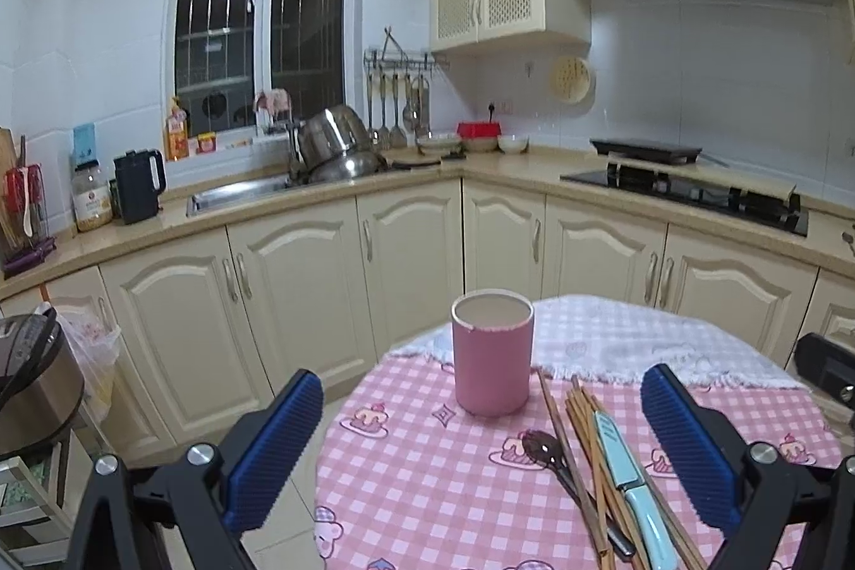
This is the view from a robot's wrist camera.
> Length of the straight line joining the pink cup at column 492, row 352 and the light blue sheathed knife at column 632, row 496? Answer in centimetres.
around 18.0 cm
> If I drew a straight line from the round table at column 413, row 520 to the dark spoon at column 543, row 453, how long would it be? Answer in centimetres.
around 13.4 cm
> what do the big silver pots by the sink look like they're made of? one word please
metal
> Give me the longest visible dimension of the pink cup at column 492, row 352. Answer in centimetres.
around 13.4 cm
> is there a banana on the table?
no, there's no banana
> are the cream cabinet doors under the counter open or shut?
the cabinet doors are shut.
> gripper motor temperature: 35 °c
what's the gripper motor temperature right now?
35 °c
